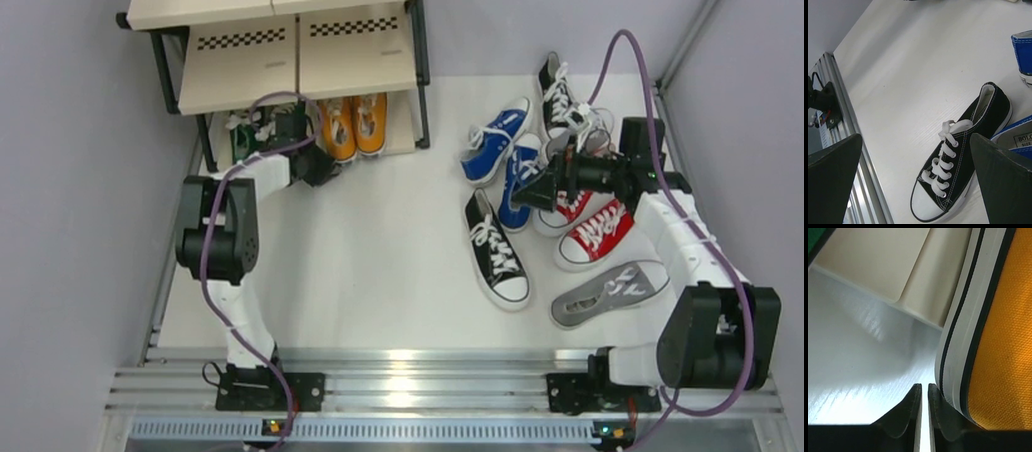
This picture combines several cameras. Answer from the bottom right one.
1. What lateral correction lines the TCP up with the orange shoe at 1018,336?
4.0 centimetres right, more or less.
